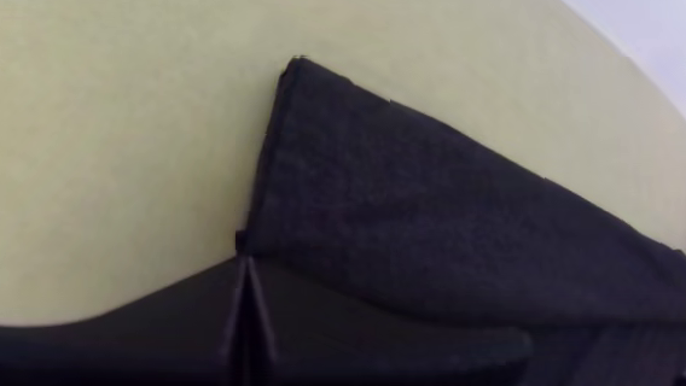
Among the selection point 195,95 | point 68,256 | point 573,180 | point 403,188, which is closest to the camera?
point 68,256

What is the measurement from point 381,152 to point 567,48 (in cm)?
25.0

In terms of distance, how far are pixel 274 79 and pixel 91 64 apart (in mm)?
88

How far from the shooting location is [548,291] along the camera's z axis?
0.791 ft

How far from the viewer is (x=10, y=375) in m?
0.032

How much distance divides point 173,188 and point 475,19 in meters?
0.232

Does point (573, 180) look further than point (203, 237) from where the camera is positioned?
Yes

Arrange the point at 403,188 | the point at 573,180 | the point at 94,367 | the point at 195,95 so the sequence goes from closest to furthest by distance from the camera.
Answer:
the point at 94,367
the point at 195,95
the point at 403,188
the point at 573,180

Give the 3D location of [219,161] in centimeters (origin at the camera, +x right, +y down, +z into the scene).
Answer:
(-5.4, -1.4, 17.6)

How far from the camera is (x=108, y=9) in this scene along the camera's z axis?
0.163 metres

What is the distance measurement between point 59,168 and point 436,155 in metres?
0.183

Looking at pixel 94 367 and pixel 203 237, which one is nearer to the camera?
pixel 94 367

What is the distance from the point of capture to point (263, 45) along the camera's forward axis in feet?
0.639

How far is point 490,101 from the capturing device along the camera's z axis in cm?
25.9

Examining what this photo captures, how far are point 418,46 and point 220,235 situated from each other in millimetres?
160

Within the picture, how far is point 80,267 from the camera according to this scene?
14.4cm

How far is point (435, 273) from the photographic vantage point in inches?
8.07

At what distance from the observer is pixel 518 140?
0.265m

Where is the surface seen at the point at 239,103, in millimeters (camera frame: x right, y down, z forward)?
(-47, -42, 185)

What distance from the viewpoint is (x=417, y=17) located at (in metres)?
0.244

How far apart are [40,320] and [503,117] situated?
283mm

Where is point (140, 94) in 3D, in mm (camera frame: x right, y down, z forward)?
(-89, -44, 165)

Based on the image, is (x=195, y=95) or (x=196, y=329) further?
(x=195, y=95)
